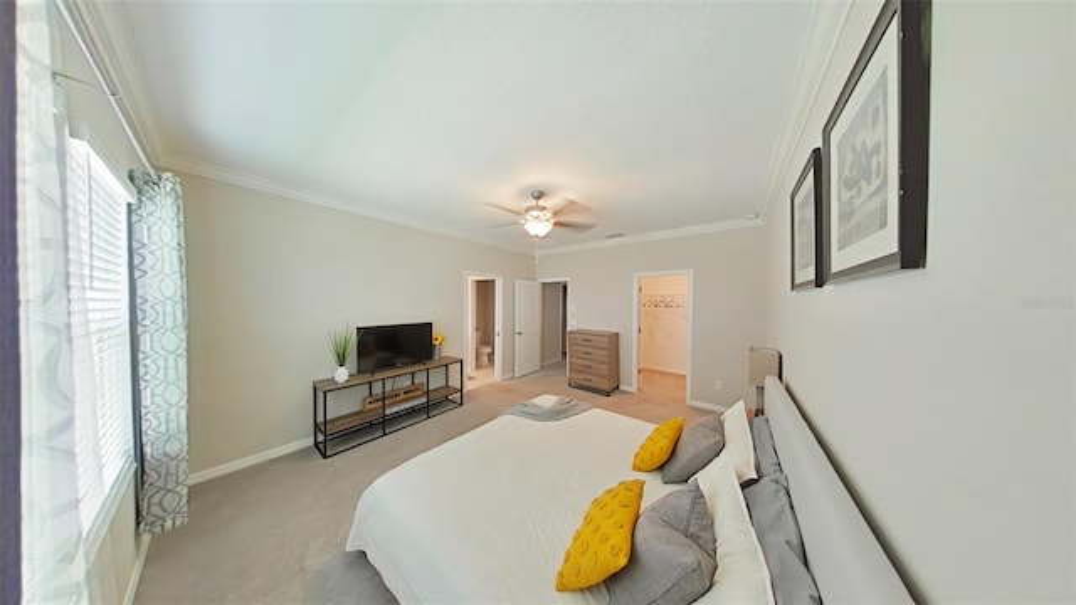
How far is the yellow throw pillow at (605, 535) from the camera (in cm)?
114.4
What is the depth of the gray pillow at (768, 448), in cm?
175.2
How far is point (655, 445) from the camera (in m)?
1.846
